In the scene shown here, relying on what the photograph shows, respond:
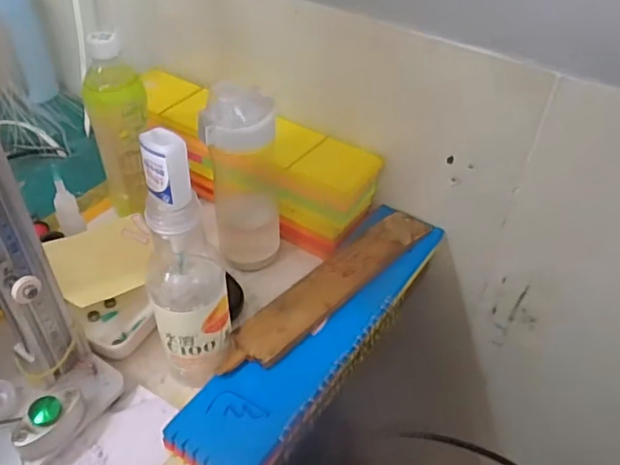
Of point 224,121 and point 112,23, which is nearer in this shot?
point 224,121

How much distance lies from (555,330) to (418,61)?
0.32 m

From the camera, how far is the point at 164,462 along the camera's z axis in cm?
44.1

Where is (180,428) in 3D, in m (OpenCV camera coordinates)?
(-0.099, 0.150, 0.423)

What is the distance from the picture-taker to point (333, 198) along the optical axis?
1.806ft

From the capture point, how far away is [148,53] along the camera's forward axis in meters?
0.72

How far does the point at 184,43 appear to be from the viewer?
26.38 inches

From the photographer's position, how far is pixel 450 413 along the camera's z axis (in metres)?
0.74

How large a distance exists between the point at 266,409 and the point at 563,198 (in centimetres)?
32.4

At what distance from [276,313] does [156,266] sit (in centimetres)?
12.2

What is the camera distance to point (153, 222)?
0.39 m

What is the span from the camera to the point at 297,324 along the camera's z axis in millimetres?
481

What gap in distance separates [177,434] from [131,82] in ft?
1.12

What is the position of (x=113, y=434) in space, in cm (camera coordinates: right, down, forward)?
(-16.1, 16.6, 45.2)

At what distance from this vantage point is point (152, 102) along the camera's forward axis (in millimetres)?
644

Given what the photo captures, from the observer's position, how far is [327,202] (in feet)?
1.82

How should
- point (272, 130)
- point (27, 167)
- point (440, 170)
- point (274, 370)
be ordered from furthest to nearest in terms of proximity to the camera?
point (27, 167) > point (440, 170) > point (272, 130) > point (274, 370)

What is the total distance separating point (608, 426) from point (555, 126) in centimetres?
36.7

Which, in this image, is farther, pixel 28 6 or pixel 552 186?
pixel 28 6

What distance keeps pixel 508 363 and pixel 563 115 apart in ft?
0.99

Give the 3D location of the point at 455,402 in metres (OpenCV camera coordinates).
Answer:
(0.191, 0.223, 0.723)

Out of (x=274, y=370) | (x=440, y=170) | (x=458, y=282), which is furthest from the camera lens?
(x=458, y=282)

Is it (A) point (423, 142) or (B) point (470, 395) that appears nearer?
(A) point (423, 142)
